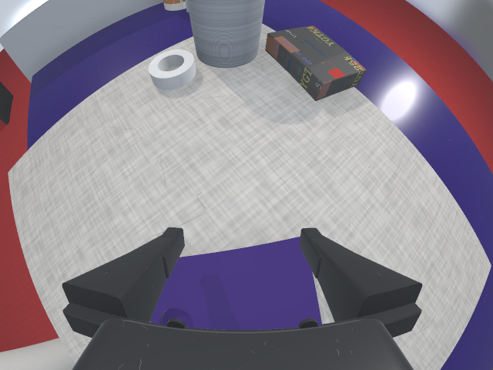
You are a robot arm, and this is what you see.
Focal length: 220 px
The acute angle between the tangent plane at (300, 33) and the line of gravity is 90°.
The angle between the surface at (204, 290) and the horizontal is 0°.
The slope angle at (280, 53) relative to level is 90°.
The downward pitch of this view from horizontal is 69°.
